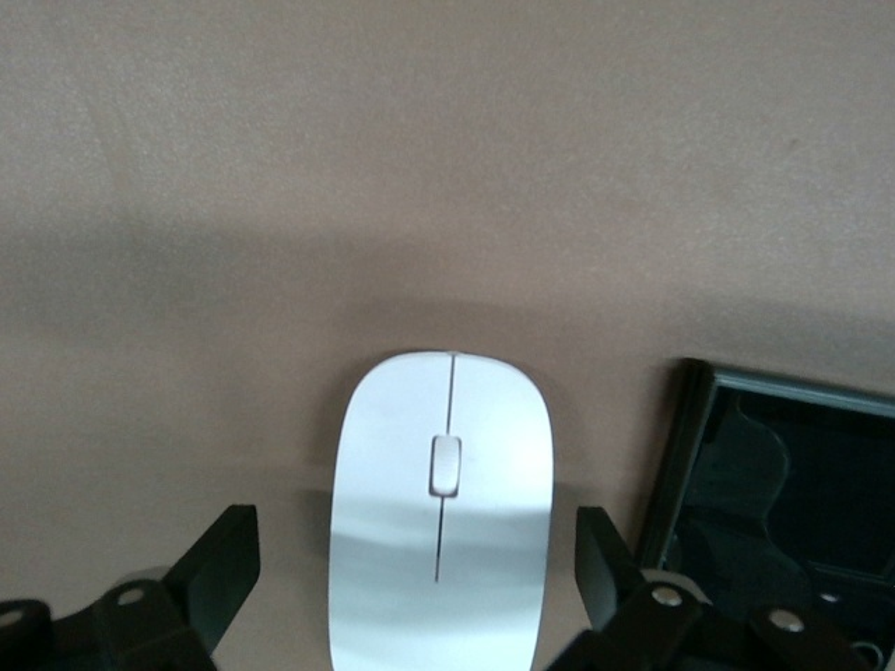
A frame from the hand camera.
Seen from the gripper's frame, the fingertips reach the mouse by moving 8 mm to the right, 30 mm up and 29 mm back.
